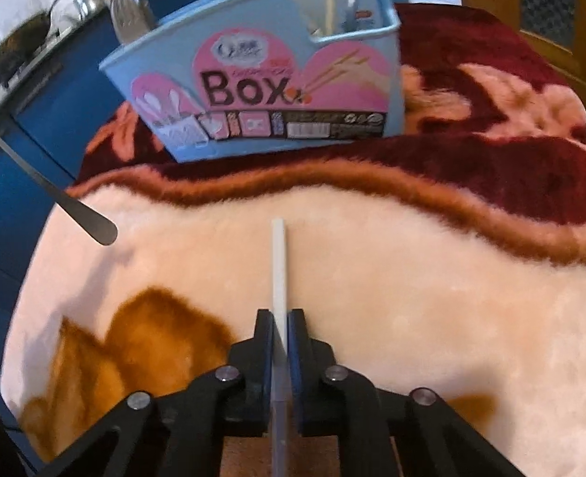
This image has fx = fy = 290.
Where along the depth axis is pixel [512, 242], counting from the camera?
~4 in
Where along the depth axis is pixel [295, 454], counting from the camera?
~4 in
Where along the depth axis is pixel [233, 406], counting from the camera?
~3 in
Where along the depth axis is pixel [495, 218], counting from the camera?
~5 in
Where along the depth axis is pixel [227, 228], counting from the camera?
~6 in
Where along the depth axis is pixel [399, 288], counting from the camera?
~5 in
Find the distance between pixel [233, 406] and pixel [227, 228].
~4 in
